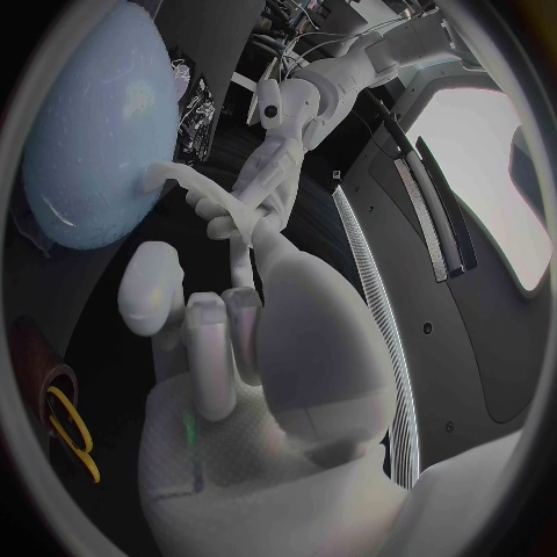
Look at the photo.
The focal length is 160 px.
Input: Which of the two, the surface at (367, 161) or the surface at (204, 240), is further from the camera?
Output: The surface at (367, 161).
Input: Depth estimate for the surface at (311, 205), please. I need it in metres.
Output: Approx. 1.87 m.
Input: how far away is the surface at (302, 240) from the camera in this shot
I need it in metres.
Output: Approx. 1.32 m.
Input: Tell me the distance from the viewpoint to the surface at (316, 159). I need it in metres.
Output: Approx. 2.55 m.
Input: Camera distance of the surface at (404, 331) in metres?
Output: Approx. 1.14 m.
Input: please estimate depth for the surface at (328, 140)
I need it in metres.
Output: Approx. 2.26 m.
